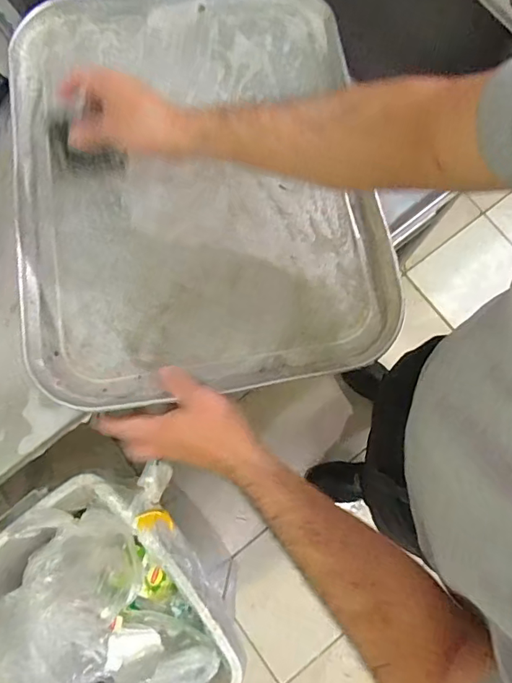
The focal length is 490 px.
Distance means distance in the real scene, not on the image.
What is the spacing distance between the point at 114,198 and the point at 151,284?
10.1 cm

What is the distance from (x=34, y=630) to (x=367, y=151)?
2.399 feet

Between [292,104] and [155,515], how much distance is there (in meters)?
0.628

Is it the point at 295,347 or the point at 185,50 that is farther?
the point at 185,50

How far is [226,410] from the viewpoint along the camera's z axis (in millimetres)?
425

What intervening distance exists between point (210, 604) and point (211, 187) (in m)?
0.598

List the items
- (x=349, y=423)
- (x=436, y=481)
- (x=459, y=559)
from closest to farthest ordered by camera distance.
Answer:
1. (x=459, y=559)
2. (x=436, y=481)
3. (x=349, y=423)

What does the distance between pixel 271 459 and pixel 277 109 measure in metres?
0.282

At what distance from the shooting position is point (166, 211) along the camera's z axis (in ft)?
1.681

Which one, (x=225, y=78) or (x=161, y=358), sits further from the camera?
(x=225, y=78)

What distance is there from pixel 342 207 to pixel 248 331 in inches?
6.41

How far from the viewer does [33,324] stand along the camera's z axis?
0.479 meters

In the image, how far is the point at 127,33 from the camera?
0.546 meters

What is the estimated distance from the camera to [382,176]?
0.380m

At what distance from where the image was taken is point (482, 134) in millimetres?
291

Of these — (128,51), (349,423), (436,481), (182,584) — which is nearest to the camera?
(436,481)

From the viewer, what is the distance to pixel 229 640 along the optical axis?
29.12 inches

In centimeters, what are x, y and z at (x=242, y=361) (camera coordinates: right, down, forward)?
(-1.3, 1.9, 47.2)

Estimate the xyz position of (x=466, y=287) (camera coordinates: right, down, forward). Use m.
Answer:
(0.610, -0.158, 1.406)

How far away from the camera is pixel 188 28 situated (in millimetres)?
549

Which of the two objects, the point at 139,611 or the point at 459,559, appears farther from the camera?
the point at 139,611

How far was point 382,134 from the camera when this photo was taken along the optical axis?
0.355 metres

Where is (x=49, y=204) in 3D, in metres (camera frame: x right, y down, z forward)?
(-0.209, -0.139, 0.500)
